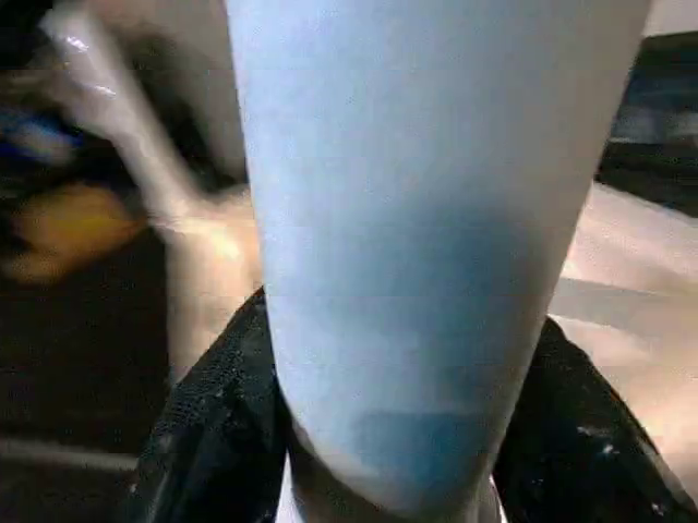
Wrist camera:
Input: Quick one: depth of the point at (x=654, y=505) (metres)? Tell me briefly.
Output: Measured from the camera, the point at (x=654, y=505) is 0.054 metres away.
